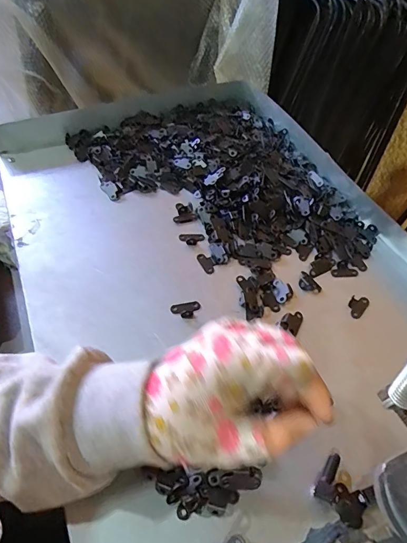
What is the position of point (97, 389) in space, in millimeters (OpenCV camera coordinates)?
(-66, 74, 244)

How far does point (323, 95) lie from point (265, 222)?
2.232 feet

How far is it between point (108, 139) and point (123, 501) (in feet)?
1.519

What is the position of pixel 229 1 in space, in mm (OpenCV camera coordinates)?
(70, -716, 1041)

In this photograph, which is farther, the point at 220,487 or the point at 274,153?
the point at 274,153

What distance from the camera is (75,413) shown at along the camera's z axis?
236mm

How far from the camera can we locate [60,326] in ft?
1.252

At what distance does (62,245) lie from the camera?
0.449 metres

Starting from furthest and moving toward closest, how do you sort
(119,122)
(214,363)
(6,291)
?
1. (6,291)
2. (119,122)
3. (214,363)

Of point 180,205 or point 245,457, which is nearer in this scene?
point 245,457

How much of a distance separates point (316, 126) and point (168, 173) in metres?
0.680

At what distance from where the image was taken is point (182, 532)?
0.271 m

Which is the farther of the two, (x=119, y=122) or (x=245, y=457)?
(x=119, y=122)

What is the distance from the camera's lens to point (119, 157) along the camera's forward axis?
535mm

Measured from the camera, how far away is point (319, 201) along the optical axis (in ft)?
1.545

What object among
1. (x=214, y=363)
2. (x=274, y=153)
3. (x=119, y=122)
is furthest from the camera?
(x=119, y=122)

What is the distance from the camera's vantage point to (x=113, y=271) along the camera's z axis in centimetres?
42.4

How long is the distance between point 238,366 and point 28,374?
0.149m

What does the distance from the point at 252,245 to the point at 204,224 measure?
6.3 centimetres

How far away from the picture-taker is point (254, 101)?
24.42 inches

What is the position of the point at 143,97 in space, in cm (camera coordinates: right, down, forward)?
(-9.3, -27.0, 61.1)

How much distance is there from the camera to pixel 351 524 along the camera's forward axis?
0.892 ft

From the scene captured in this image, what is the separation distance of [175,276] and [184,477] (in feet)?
0.647
